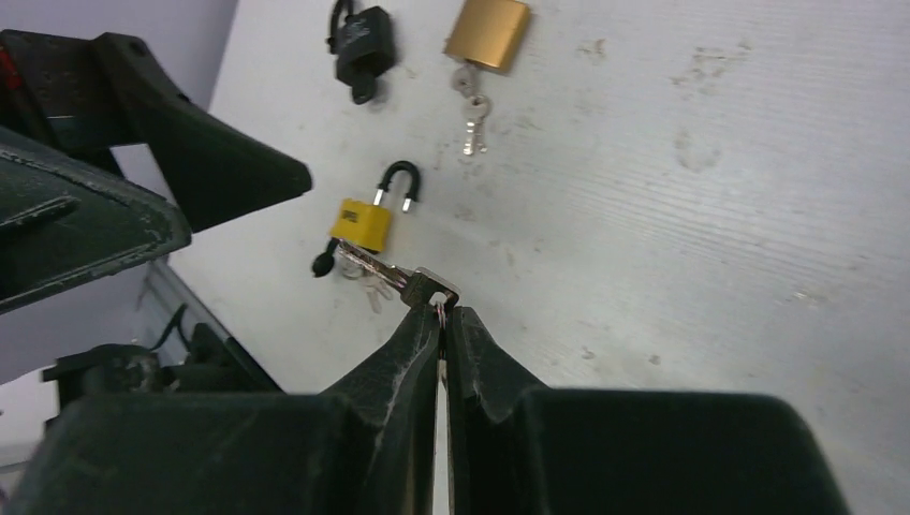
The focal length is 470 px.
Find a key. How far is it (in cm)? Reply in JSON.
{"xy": [479, 102], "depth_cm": 33.8}
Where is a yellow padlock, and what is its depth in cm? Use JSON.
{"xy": [362, 225], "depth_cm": 36.7}
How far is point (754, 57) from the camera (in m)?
0.233
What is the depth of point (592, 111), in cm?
28.4
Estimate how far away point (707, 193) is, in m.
0.240
